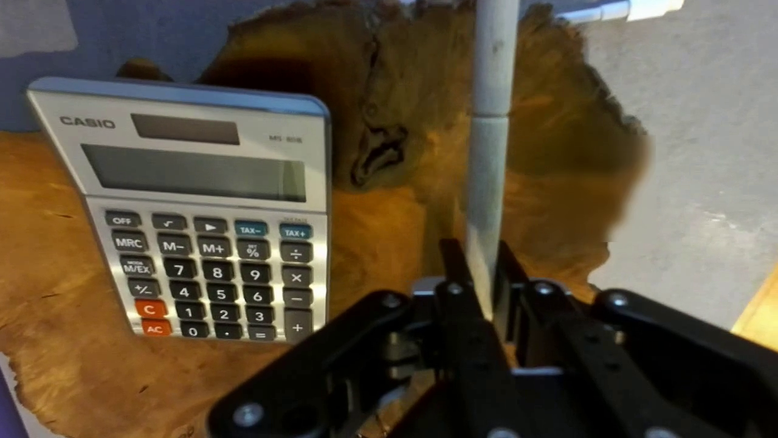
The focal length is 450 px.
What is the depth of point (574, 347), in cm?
9.4
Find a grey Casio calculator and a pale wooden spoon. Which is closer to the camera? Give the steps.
Grey Casio calculator: at (208, 207), depth ~ 18.3 cm
Pale wooden spoon: at (495, 122), depth ~ 13.3 cm
Comparison: 13.3 < 18.3
Answer: pale wooden spoon
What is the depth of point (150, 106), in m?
0.151
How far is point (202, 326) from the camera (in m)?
0.224
